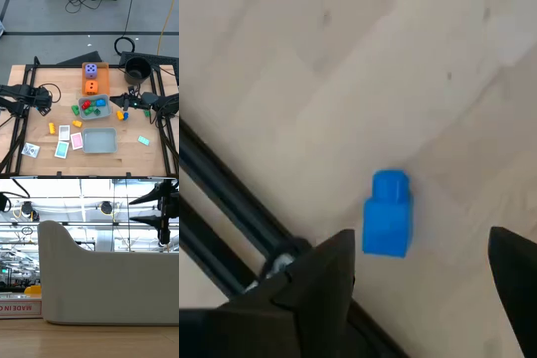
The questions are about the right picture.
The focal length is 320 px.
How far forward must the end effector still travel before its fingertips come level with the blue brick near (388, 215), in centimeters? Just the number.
10.8
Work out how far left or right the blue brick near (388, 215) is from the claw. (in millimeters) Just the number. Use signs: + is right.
-12
